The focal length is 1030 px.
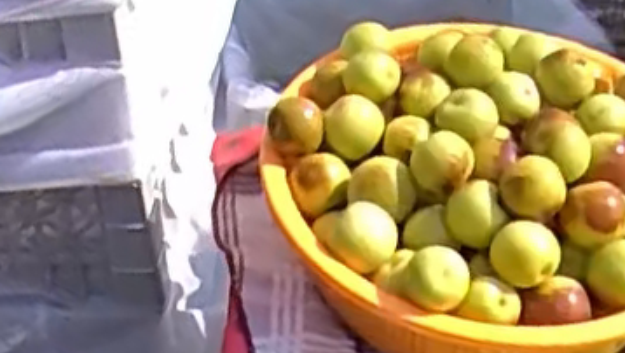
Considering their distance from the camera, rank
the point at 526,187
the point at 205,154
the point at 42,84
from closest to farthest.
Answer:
the point at 526,187 → the point at 42,84 → the point at 205,154

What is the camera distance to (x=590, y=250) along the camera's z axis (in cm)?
55.0

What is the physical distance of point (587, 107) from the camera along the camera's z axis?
59.8cm

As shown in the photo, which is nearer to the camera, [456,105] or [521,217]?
[521,217]

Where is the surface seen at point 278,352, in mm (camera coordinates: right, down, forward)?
(-19, 97, 575)

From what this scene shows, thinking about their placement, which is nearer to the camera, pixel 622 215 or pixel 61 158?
pixel 622 215

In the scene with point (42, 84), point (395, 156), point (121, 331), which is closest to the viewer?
point (395, 156)

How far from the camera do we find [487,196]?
21.49 inches

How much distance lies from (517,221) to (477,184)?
0.029 m

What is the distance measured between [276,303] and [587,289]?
0.174 meters

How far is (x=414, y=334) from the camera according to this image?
520mm

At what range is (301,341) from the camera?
577 millimetres

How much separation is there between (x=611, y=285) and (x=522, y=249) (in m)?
0.053

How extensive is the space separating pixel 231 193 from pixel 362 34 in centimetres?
13.8

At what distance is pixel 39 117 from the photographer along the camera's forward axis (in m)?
0.713

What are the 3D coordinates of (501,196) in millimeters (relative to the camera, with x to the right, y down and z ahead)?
(100, 11, 542)

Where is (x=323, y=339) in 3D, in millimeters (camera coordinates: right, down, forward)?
(7, 93, 590)

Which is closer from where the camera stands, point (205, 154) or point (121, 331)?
point (121, 331)

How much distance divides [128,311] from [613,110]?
1.408 ft

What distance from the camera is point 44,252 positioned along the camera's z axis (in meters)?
0.822

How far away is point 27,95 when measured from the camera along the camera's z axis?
0.699 meters

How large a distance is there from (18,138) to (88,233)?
0.373 ft

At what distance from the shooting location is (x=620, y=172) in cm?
57.9
